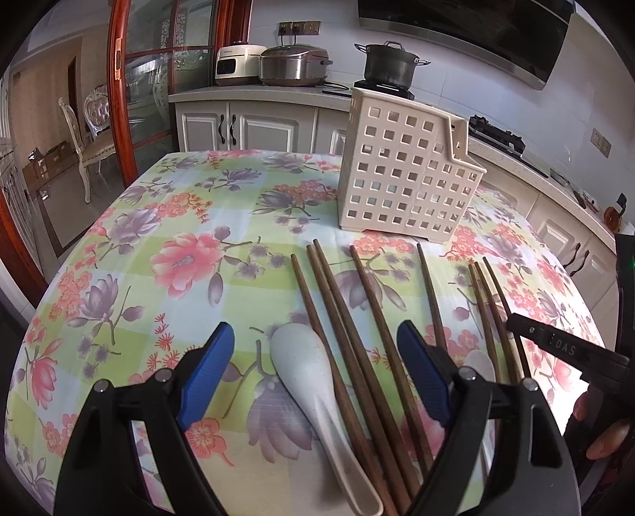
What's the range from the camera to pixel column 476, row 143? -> 500 mm
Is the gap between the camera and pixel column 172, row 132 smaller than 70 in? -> Yes
